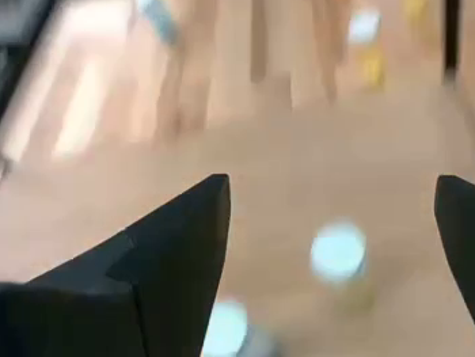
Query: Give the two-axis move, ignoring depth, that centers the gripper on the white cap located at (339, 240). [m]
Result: You'd go 0.011 m to the right and 0.072 m down.
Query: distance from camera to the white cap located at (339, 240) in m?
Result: I'd estimate 0.210 m.
